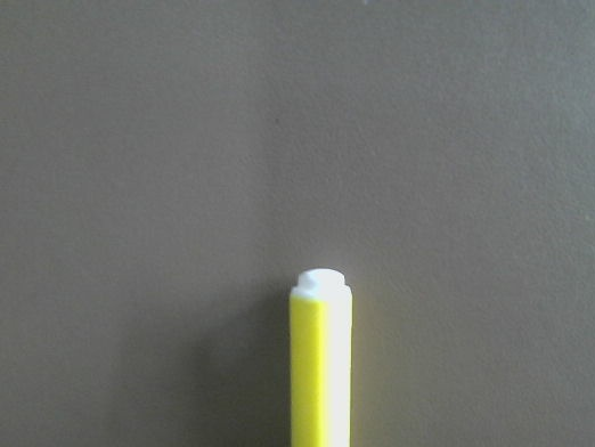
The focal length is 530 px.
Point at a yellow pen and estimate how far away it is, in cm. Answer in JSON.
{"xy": [322, 295], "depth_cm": 13.2}
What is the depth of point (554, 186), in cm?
14.4
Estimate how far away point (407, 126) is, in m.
0.141
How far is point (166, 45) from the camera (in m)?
0.136
